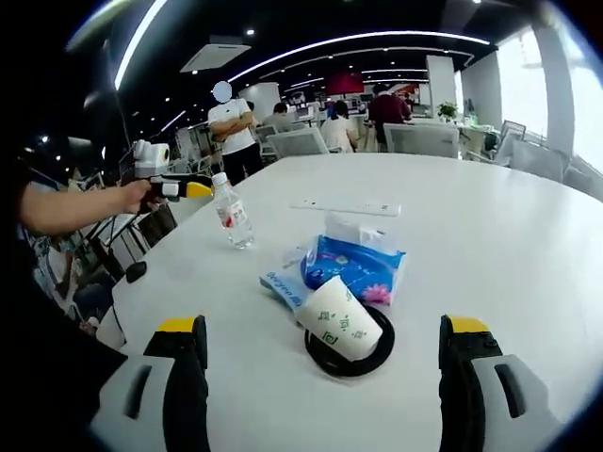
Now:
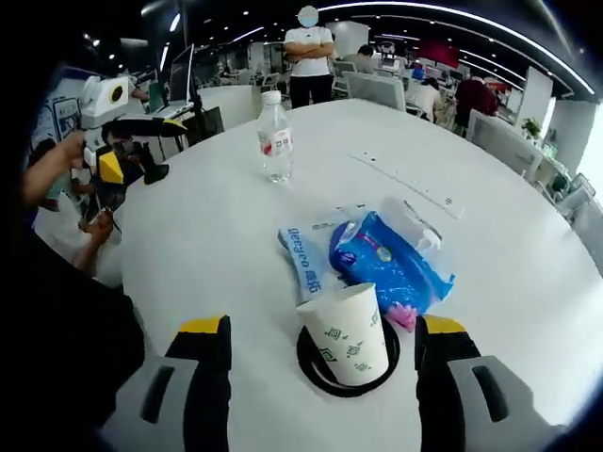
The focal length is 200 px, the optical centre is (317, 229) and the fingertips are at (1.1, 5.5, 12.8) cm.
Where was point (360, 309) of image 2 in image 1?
[334, 291]
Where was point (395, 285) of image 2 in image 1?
[359, 276]
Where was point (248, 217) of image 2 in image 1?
[231, 280]
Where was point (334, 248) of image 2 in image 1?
[305, 272]
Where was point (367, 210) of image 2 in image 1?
[316, 235]
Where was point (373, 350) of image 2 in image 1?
[360, 318]
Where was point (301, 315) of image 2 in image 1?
[298, 321]
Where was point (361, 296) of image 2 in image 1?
[331, 282]
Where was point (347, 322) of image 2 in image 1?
[329, 303]
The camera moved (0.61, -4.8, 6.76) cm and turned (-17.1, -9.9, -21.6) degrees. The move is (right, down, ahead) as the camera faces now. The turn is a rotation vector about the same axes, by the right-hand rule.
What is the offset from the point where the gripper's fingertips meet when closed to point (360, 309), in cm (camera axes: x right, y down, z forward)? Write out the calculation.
Match in image 1: (334, 291)
Lens distortion: small
Without the rotation = (334, 291) rotated by (17.1, 9.9, 21.6) degrees = (355, 239)
Disparity in y = 239 − 309 = -70 px
Pixels from centre = 239 − 229 = 10 px
Depth = (focal length × move down − pixels from centre × move ahead) / disparity = (200 × (-4.8) − 10 × 6.76) / (-70) = (-960 − 67.6) / (-70) = -1027.6 / (-70) = 14.7 cm
Right of the camera ≈ 3.4 cm
Down from the camera ≈ 6.3 cm
From the fingertips = (right, down, depth) − fingertips = (3.4, 6.3, 14.7) − (1.1, 5.5, 12.8) = (2.3, 0.8, 1.9) cm
Between the fingers? no
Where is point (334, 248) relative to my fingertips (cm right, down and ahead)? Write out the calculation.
Match in image 1: (305, 272)
Lens distortion: small
Without the rotation = (305, 272) rotated by (17.1, 9.9, 21.6) degrees = (335, 212)
Disparity in y = 212 − 248 = -36 px
Pixels from centre = 212 − 229 = -17 px
Depth = (focal length × move down − pixels from centre × move ahead) / disparity = (200 × (-4.8) − (-17) × 6.76) / (-36) = (-960 − (-114.92)) / (-36) = -845.08 / (-36) = 23.5 cm
Right of the camera = (x − centre x) × depth / focal length = (334 − 317) × 23.5 / 200 = 2.0 cm
Down from the camera = (y − centre y) × depth / focal length = (248 − 229) × 23.5 / 200 = 2.2 cm
From the fingertips = (right, down, depth) − fingertips = (2.0, 2.2, 23.5) − (1.1, 5.5, 12.8) = (0.9, -3.3, 10.7) cm
Between the fingers? no
